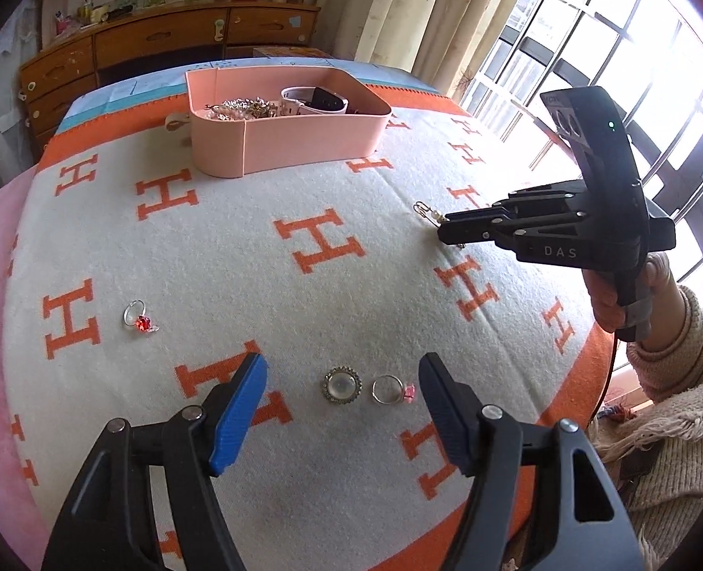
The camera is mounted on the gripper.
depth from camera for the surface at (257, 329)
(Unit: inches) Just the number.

5.6

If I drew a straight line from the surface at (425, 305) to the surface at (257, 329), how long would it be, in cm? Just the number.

10.6

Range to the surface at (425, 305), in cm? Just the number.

18.1

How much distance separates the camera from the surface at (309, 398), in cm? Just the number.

13.3

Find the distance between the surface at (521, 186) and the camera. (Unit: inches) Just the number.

13.2

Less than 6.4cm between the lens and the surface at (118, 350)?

No

